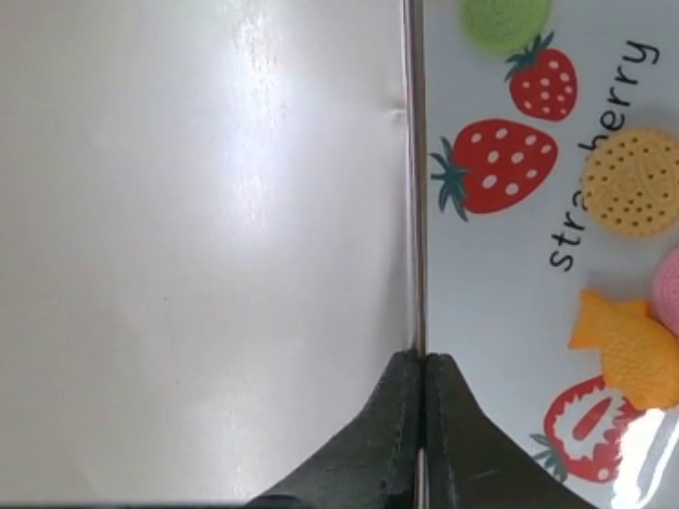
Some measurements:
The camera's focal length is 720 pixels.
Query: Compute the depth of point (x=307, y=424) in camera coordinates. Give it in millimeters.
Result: 170 mm
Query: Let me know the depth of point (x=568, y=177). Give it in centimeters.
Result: 32.8 cm
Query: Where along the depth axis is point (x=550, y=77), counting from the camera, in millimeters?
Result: 337 mm
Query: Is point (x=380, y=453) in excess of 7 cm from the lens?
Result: yes
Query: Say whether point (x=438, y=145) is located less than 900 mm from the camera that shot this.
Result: yes
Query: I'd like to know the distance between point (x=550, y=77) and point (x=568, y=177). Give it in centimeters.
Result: 4.9 cm
